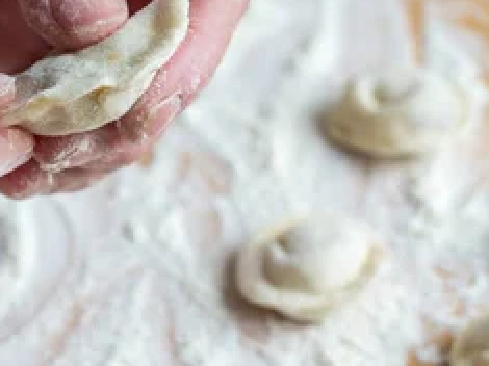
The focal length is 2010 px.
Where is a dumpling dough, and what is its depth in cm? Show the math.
Location: (100, 73)
Edges: (1, 125), (188, 13)
Size in the image = sqrt((188 - 1)^2 + (125 - 13)^2) = 218 px
Real size: about 5.9 cm
Depth = focal length * real size / size in the image = 2010 * 5.9 / 218 = 54.4 cm
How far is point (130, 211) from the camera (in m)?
0.68
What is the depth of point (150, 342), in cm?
61.9
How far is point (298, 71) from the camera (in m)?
0.74
